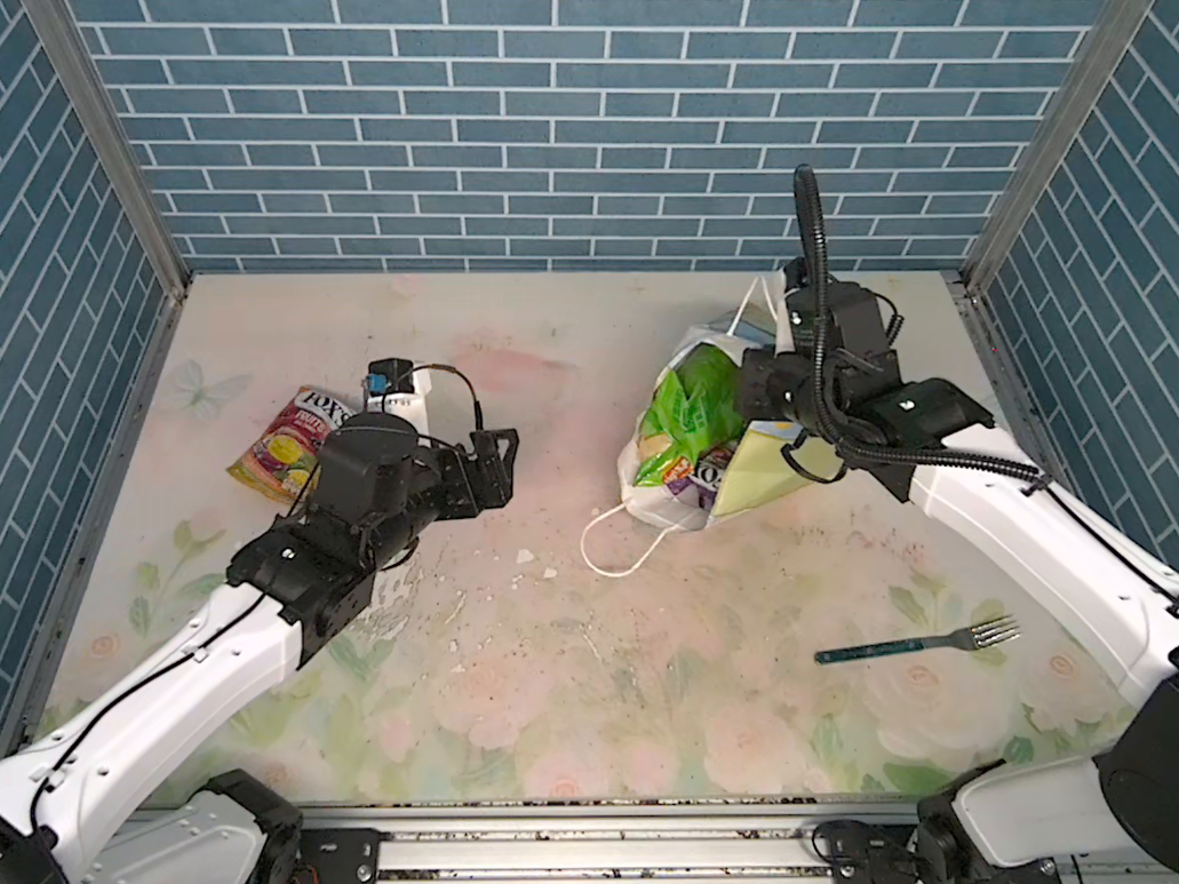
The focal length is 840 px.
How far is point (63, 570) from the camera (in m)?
0.996
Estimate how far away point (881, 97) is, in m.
1.065
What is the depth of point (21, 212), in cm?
92.7
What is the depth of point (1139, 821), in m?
0.460
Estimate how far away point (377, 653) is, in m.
0.890
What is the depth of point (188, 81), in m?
1.039
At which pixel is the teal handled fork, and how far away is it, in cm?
(980, 635), 88.1 cm
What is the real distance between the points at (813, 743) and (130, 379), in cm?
98.0
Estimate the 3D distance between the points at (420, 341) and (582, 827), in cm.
63.7
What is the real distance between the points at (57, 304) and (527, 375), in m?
0.575
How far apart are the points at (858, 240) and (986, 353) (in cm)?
24.0
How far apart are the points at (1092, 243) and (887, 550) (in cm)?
45.5
